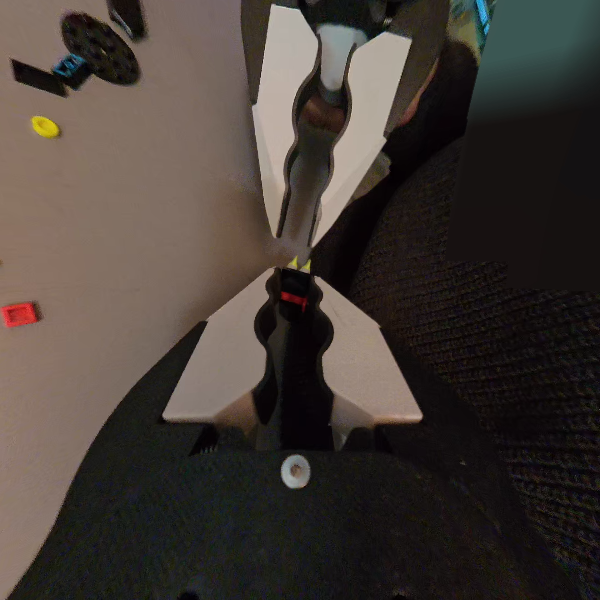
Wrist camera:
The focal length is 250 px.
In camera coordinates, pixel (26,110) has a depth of 109 mm.
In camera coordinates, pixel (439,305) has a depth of 152 mm.
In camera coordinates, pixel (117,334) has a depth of 117 mm.
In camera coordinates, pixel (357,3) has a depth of 115 mm.
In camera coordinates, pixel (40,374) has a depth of 98 mm.
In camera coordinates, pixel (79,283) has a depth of 111 mm.
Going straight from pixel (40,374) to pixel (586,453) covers 211 mm.
